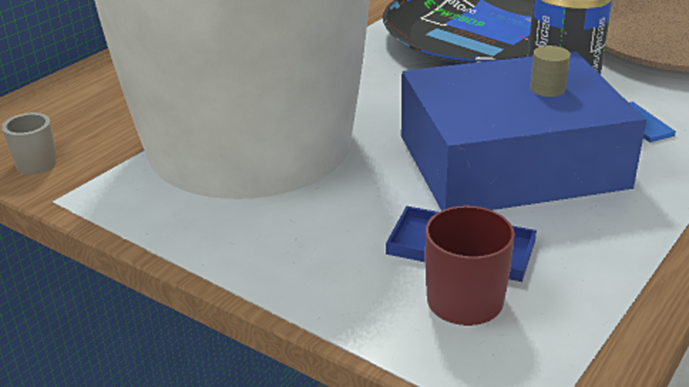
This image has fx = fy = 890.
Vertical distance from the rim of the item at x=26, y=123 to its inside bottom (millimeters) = 37 mm
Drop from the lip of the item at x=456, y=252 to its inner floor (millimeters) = 55 mm
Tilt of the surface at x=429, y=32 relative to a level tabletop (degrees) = 0 deg
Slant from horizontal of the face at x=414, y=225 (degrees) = 1 deg
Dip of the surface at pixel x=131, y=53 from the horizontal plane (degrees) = 84 deg
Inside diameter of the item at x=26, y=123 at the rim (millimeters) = 32 mm
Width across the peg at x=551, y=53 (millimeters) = 31 mm
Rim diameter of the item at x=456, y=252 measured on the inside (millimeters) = 56 mm
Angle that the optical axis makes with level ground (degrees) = 34 deg
